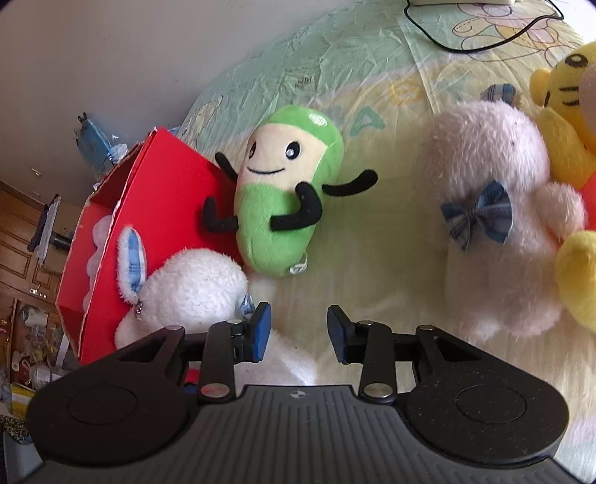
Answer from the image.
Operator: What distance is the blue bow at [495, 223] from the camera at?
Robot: Estimated at 9.6 cm.
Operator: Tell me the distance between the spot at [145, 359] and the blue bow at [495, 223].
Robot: Estimated: 14.0 cm.
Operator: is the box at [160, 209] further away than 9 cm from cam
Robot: Yep
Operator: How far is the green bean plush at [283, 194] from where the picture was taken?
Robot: Depth: 17.6 cm.
